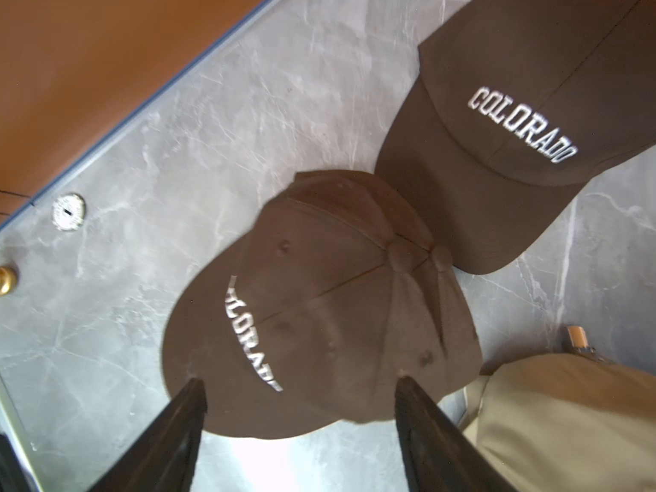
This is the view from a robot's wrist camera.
**Question:** Test item: indicate whether the brown COLORADO cap at (326,307) is located left or right of the gripper.
A. left
B. right
**Answer:** B

**Question:** If the gripper moves 0.03 meters in the direction it points, is it still short of the brown COLORADO cap at (326,307), or not?
A. No
B. Yes
**Answer:** B

